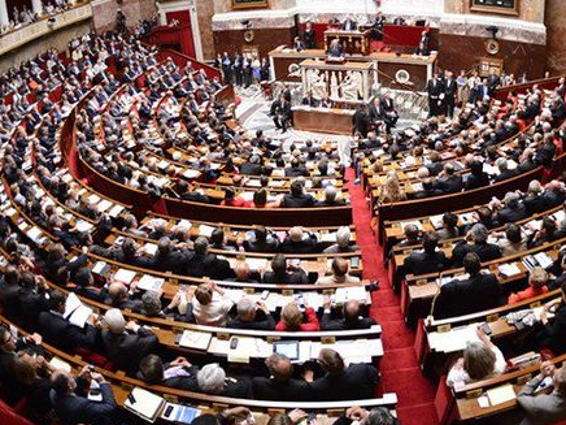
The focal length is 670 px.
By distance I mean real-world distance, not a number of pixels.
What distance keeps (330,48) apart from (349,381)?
19.2 metres

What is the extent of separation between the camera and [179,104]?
2151cm

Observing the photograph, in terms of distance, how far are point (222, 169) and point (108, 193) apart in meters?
2.50

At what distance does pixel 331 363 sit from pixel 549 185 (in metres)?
6.34

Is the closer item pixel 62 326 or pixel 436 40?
pixel 62 326

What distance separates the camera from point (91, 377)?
6.74 m

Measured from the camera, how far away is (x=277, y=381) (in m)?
6.45

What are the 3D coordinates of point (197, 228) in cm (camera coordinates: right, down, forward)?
(-141, 26, 1131)

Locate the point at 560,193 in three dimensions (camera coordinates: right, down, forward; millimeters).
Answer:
(4484, -314, 10668)

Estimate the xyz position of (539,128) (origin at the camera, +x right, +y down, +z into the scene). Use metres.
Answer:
(5.85, -1.92, 15.04)

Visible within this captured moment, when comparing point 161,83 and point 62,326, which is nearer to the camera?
point 62,326

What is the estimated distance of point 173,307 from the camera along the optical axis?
8562 mm

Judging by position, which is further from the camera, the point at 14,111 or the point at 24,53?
the point at 24,53

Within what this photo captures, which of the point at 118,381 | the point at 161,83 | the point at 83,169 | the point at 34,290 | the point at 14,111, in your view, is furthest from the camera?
the point at 161,83

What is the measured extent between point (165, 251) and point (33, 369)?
10.0 feet

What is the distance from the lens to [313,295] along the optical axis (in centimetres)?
839

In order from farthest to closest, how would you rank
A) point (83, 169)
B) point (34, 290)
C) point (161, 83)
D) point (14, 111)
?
1. point (161, 83)
2. point (14, 111)
3. point (83, 169)
4. point (34, 290)

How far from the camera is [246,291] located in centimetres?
861

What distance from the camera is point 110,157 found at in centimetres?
1575

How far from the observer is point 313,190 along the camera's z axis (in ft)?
42.1

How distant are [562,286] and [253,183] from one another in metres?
7.83

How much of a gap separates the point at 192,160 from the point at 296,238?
6641 millimetres

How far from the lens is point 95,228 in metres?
11.4
